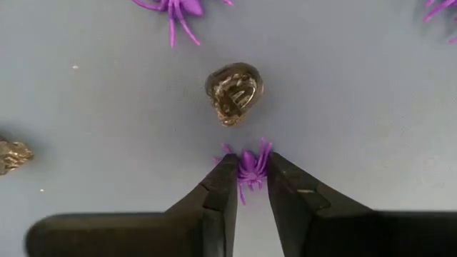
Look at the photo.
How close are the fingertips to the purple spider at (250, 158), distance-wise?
11 mm away.
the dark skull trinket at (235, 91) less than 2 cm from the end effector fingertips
no
